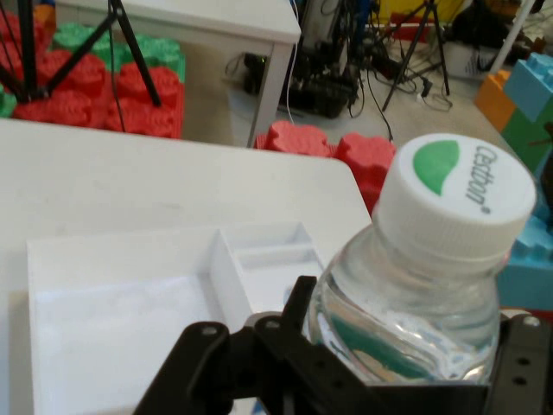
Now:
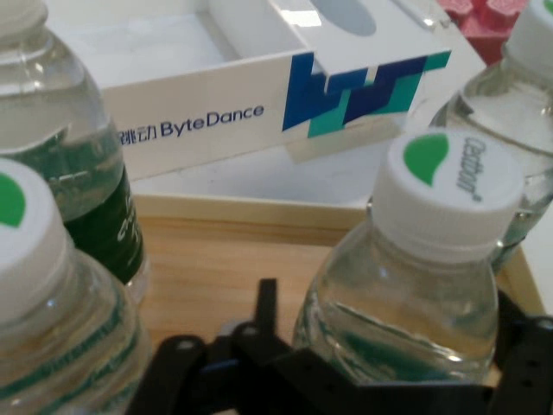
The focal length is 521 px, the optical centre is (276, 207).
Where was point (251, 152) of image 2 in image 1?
out of view
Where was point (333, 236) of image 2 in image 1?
out of view
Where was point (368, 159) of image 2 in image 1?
out of view
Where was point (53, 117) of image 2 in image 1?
out of view
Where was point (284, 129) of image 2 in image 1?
out of view
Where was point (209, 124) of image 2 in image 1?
out of view
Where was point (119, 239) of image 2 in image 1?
out of view
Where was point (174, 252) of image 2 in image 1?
out of view
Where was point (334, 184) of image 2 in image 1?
out of view
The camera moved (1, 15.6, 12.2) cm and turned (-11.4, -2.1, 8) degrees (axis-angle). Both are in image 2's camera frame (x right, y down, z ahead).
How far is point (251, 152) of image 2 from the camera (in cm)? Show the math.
Match in image 1: out of view, so can't triangulate
Estimated depth ≈ 39.8 cm
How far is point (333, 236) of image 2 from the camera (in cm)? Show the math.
Match in image 1: out of view, so can't triangulate
Estimated depth ≈ 34.2 cm
